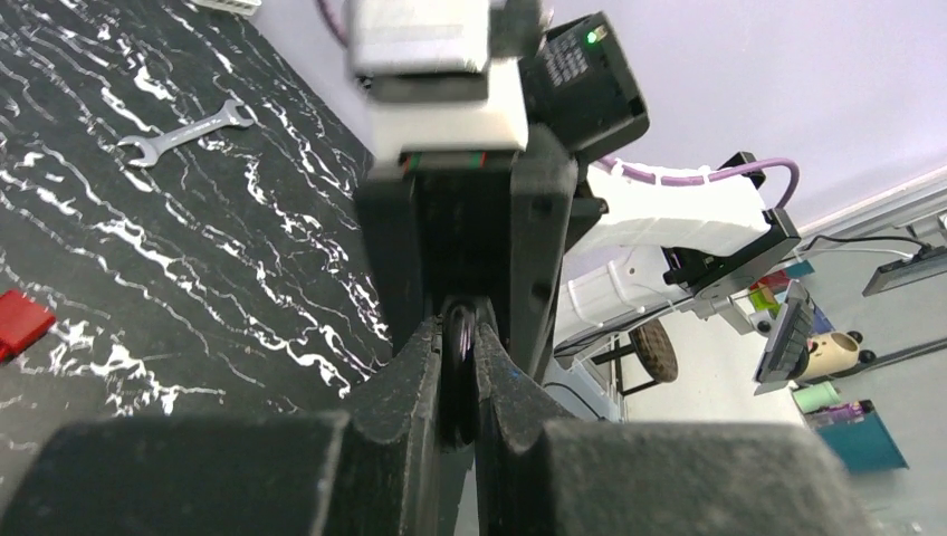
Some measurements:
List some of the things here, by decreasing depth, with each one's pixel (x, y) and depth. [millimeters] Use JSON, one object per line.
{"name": "beige container", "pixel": [835, 352], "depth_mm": 2516}
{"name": "round stool", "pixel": [651, 343], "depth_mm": 1868}
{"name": "black monitor", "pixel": [927, 264], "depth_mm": 594}
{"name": "silver wrench", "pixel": [151, 150], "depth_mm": 473}

